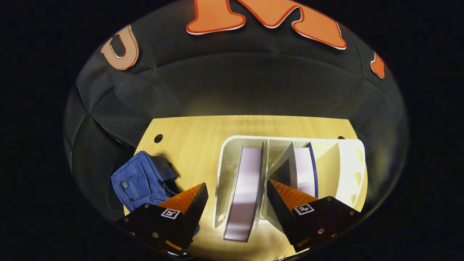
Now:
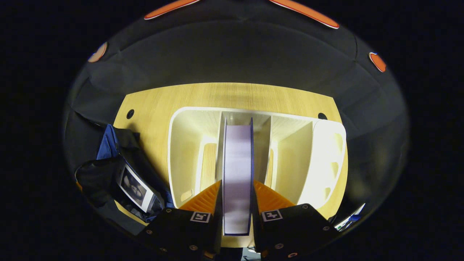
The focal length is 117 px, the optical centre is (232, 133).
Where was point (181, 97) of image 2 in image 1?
[213, 128]
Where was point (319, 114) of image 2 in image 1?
[339, 137]
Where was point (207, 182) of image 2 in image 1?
hidden
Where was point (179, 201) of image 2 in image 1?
[216, 224]
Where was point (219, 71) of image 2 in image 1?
[250, 104]
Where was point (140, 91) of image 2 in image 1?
[168, 118]
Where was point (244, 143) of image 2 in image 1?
moved
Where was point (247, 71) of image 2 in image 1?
[275, 103]
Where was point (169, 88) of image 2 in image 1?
[200, 118]
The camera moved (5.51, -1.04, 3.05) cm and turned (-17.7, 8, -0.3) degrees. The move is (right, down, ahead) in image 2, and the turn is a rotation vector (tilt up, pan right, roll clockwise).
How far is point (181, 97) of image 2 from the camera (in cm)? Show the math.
Match in image 1: (213, 128)
Lens distortion: too large to triangulate
Depth by eye: about 39.7 cm
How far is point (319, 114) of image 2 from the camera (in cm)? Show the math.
Match in image 1: (339, 137)
Lens distortion: too large to triangulate
Depth by eye: about 37.0 cm
